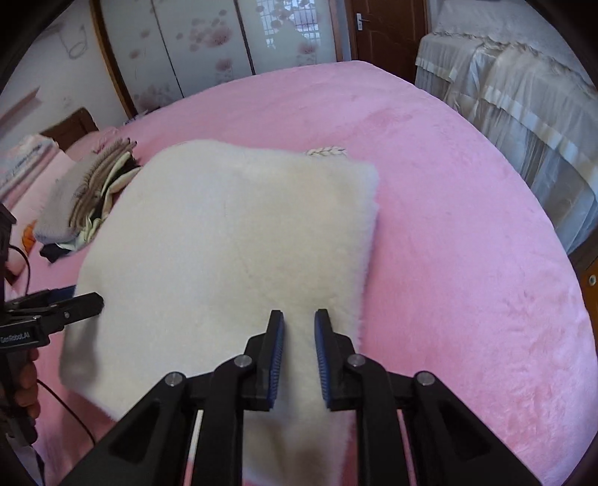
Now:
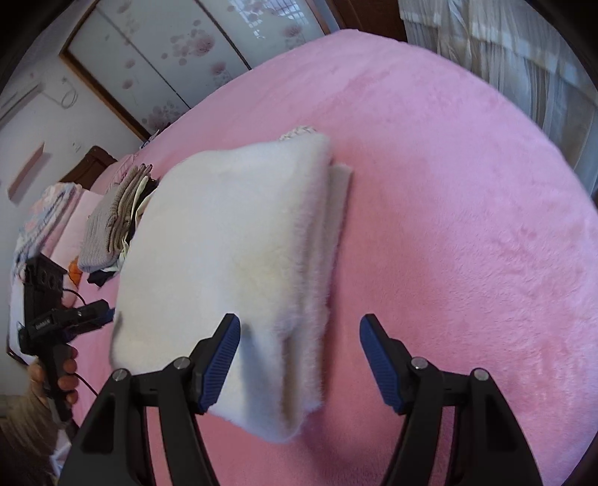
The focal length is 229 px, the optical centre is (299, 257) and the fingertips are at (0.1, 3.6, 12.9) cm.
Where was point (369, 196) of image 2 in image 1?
[398, 239]
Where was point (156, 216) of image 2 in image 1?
[141, 200]
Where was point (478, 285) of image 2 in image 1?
[492, 339]
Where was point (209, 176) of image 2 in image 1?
[215, 170]
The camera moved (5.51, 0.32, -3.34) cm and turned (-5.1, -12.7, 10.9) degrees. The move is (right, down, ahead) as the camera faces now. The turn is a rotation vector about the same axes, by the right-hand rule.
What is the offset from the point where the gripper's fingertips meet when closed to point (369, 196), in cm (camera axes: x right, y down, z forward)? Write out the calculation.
Match in image 1: (398, 239)
Lens distortion: small
Corrected for the turn = (398, 239) rotated by (5.1, 12.7, -10.9) degrees = (459, 188)
Parallax in x = 459 - 369 = 90 px
Pixels from centre = 459 - 299 = 160 px
Depth = (focal length × move right - pixels from centre × move ahead) / parallax = (229 × 5.51 - 160 × (-3.34)) / 90 = (1261.79 - (-534.4)) / 90 = 1796.19 / 90 = 20.0 cm
Right of the camera ≈ 6.4 cm
Down from the camera ≈ -5.6 cm
Offset = (right, down, depth) - fingertips = (6.4, -5.6, 20.0) - (0.1, 3.6, 12.9) = (6.3, -9.2, 7.1) cm
Would the fingertips close on that exact spot? no
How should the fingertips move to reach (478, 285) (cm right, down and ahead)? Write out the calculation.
Match in image 1: (492, 339)
Lens distortion: too large to triangulate
Estimated depth ≈ 12.1 cm
Right of the camera ≈ 12.3 cm
Down from the camera ≈ 1.9 cm
Offset = (right, down, depth) - fingertips = (12.3, 1.9, 12.1) - (0.1, 3.6, 12.9) = (12.2, -1.7, -0.8) cm
Would the fingertips close on that exact spot? no
